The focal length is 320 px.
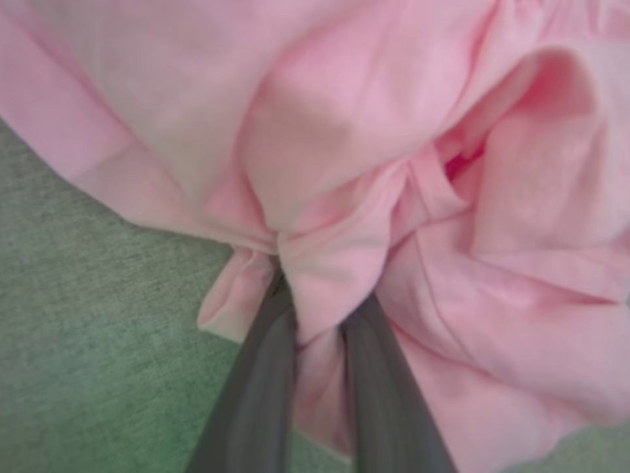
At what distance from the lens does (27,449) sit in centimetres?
7.1

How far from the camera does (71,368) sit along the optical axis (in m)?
0.076

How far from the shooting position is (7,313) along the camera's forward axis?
7.2cm

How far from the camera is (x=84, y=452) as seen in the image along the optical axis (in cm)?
7.6

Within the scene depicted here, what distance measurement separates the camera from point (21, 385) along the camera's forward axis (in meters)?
0.072

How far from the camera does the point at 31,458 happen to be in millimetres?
72

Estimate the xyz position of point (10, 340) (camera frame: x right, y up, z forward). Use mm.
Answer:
(-72, -25, 72)

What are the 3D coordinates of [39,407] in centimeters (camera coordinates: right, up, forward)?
(-6.6, -4.1, 7.3)

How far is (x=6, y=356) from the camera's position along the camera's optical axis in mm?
71

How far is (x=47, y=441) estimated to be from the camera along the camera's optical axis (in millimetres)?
73

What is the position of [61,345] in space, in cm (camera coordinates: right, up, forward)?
(-6.2, -2.7, 7.5)

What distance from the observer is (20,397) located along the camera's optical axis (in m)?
0.071
